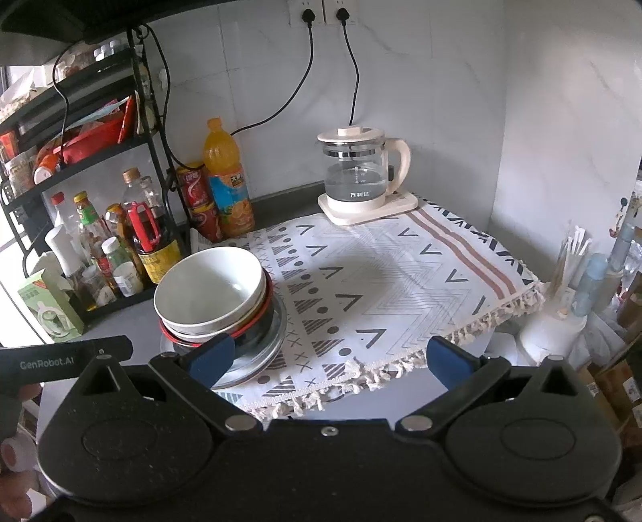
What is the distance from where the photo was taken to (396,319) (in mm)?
461

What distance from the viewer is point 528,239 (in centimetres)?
104.3

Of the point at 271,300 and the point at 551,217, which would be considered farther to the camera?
the point at 551,217

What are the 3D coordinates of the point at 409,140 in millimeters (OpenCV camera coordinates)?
(248, -384, 846)

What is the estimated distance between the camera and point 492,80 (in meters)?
0.813

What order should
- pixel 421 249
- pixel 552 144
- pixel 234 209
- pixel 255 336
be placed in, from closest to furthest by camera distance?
pixel 255 336, pixel 421 249, pixel 234 209, pixel 552 144

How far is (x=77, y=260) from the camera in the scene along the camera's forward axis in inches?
18.79

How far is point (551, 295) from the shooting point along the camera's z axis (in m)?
0.765

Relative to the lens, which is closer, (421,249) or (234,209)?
(421,249)

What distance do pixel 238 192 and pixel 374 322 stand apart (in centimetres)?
42.0

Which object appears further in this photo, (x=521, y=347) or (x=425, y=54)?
(x=521, y=347)

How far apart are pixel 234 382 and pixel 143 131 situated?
444 mm

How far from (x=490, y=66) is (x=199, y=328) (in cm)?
115.6

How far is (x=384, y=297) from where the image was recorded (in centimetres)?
50.1

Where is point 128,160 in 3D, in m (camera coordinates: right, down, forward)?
(-0.479, -0.250, 0.563)

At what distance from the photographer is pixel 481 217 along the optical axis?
1.186 m

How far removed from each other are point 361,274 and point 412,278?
0.311ft

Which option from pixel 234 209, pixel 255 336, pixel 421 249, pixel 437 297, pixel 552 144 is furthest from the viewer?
pixel 552 144

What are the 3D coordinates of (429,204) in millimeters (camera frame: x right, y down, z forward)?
(261, -160, 742)

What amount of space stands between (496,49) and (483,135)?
350 mm

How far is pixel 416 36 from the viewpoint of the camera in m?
0.648

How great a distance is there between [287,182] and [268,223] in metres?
0.131

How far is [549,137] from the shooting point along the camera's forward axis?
2.548 feet
